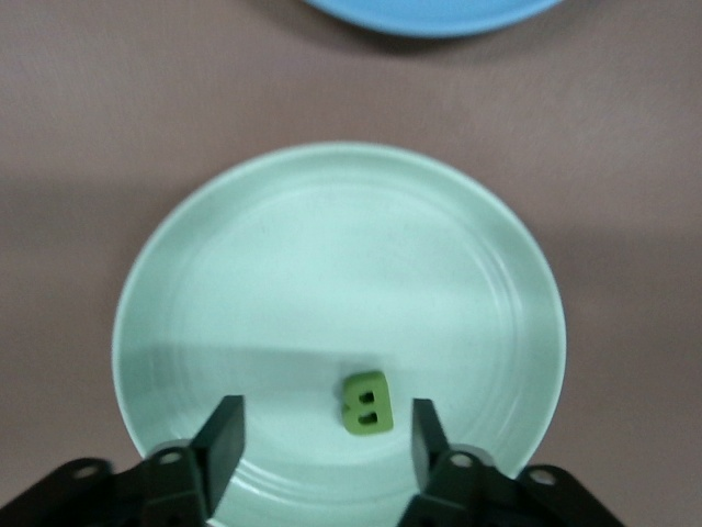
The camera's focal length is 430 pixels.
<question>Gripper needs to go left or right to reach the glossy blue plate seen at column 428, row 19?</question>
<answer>right</answer>
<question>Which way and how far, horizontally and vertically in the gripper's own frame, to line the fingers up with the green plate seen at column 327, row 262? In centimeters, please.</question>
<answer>left by 0.2 centimetres, up by 6.2 centimetres</answer>
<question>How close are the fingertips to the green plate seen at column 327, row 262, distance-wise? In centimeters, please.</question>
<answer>approx. 7.0 centimetres</answer>
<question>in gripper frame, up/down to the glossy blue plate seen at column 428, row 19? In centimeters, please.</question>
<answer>up by 15.6 centimetres</answer>
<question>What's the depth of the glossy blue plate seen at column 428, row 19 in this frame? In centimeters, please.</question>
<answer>approx. 15.8 centimetres</answer>
